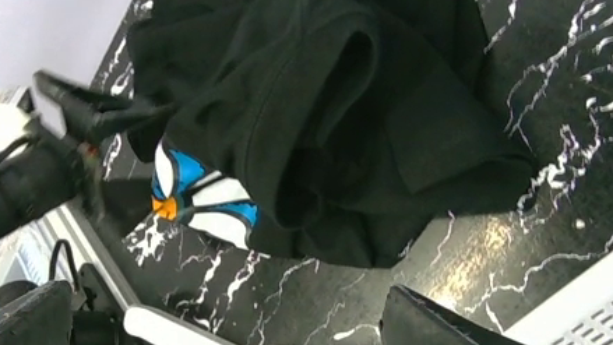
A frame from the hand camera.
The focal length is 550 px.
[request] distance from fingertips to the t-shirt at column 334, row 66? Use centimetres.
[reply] around 19.2cm
